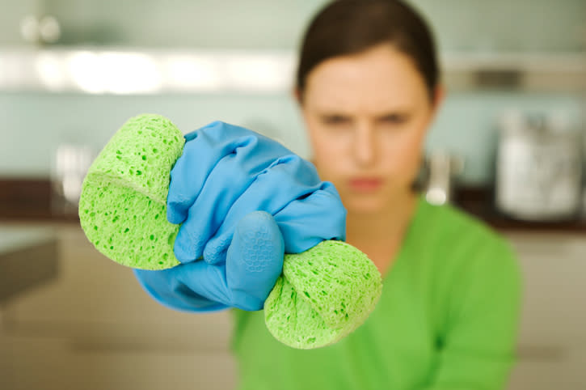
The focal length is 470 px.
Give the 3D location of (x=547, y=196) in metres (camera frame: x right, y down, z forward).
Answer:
(0.74, 0.00, 1.36)

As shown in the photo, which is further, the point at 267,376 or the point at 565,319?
the point at 565,319

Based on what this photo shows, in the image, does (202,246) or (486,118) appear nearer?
(202,246)

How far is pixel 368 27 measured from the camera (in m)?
0.51

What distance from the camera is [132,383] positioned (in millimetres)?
1239

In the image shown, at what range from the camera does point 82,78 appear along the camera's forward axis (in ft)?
5.01

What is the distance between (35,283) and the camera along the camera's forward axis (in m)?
0.41

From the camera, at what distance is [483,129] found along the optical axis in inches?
67.2

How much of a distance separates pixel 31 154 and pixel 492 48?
5.60ft

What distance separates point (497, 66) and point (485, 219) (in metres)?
0.52

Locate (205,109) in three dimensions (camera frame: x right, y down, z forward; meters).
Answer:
(-0.32, -0.31, 1.71)

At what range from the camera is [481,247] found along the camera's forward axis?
68cm

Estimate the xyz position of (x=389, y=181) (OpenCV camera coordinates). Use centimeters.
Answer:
(10, -1, 51)

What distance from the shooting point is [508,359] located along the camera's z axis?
0.62m

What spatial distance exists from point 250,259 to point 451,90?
1.46 m

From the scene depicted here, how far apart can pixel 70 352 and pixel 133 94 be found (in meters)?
0.91

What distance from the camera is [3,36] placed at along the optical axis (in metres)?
1.49

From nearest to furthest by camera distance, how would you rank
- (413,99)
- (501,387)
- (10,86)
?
(413,99) < (501,387) < (10,86)

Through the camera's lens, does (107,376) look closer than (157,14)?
Yes

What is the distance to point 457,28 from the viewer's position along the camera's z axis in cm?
166

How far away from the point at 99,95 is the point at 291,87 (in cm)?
74

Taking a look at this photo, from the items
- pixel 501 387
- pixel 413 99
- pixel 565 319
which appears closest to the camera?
pixel 413 99

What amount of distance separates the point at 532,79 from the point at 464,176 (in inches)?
15.5
